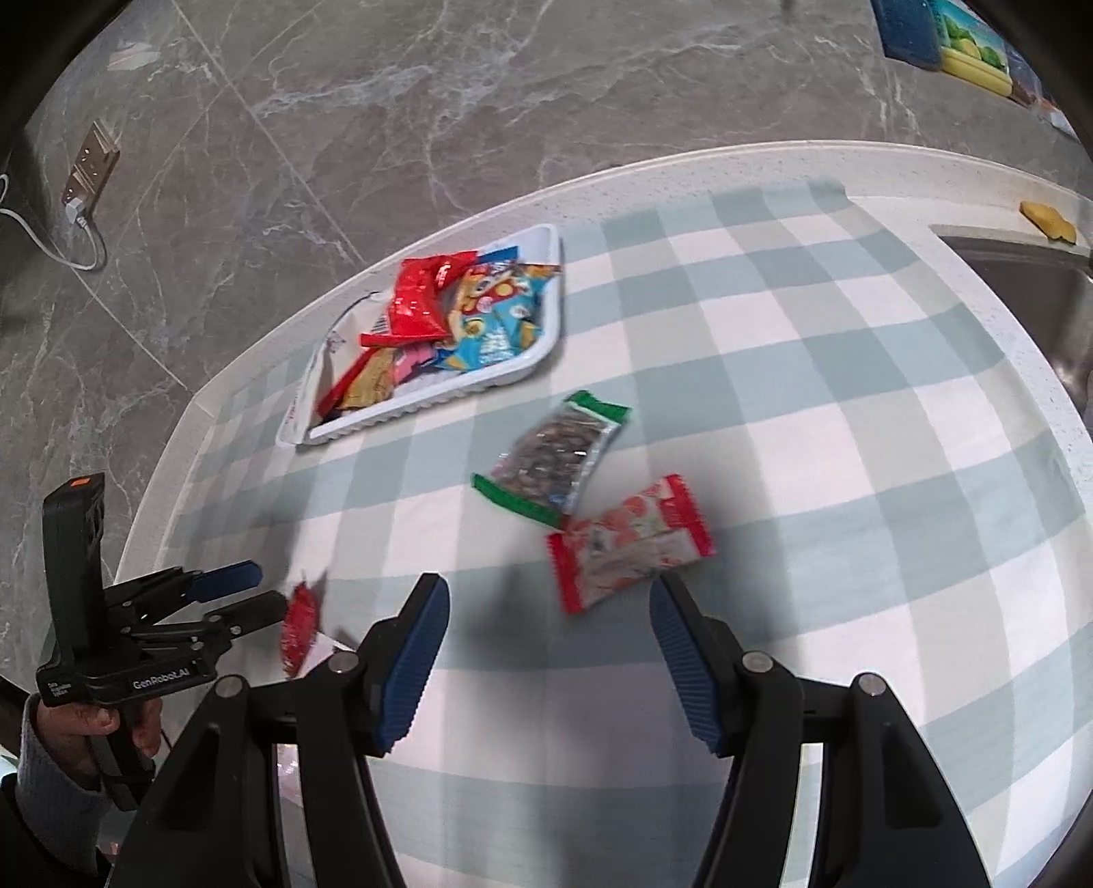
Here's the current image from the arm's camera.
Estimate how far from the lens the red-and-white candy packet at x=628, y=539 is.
Close to 17.2 cm.
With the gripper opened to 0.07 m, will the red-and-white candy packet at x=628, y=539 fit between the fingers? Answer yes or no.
yes
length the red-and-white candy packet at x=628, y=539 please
My estimate is 6.9 cm.
